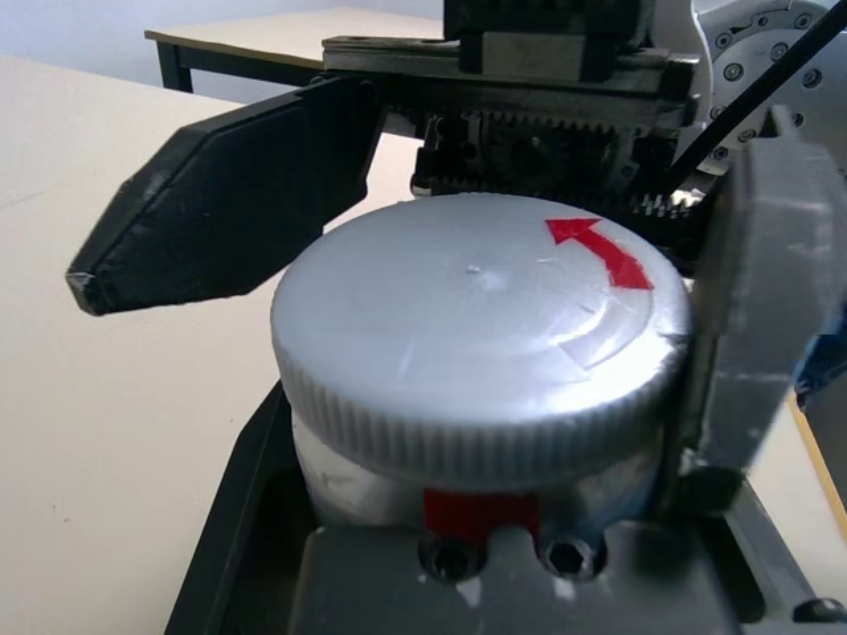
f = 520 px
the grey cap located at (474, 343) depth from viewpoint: 7cm
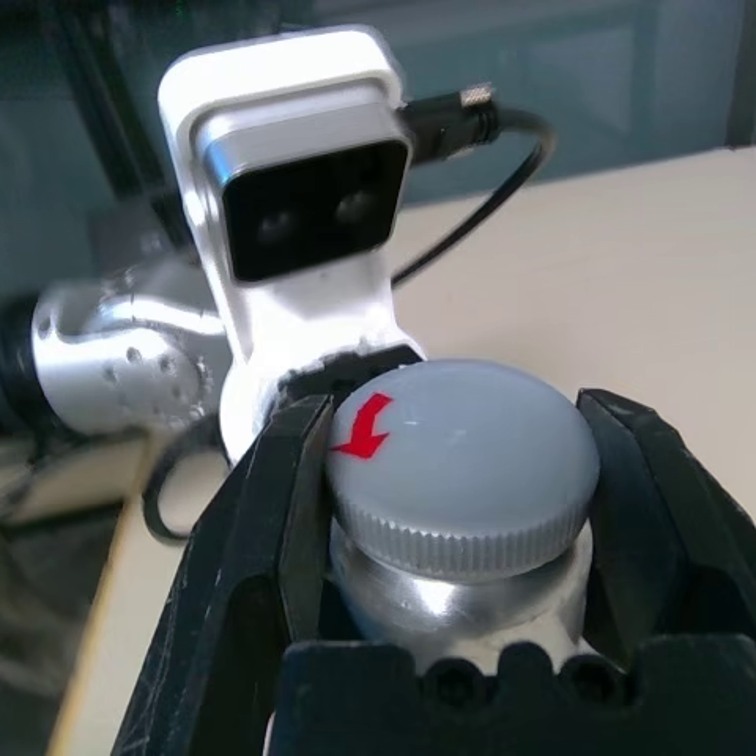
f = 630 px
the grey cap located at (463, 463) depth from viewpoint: 11cm
